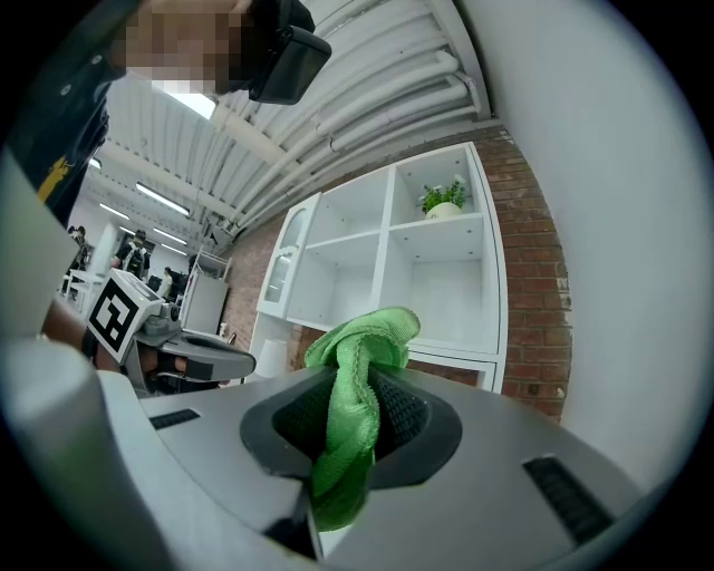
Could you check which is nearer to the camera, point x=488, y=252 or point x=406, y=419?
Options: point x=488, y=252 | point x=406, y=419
point x=406, y=419
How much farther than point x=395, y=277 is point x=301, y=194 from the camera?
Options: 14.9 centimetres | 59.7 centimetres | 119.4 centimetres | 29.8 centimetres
119.4 centimetres
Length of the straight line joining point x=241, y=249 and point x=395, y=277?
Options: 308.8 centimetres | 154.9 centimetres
308.8 centimetres
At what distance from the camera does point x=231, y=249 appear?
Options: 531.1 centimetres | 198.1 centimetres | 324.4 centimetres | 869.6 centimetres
324.4 centimetres
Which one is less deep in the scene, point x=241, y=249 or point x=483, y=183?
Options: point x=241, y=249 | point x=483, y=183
point x=483, y=183
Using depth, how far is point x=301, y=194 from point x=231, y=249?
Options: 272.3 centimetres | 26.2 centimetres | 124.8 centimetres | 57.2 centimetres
272.3 centimetres
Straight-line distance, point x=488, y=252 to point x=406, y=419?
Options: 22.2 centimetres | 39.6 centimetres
39.6 centimetres
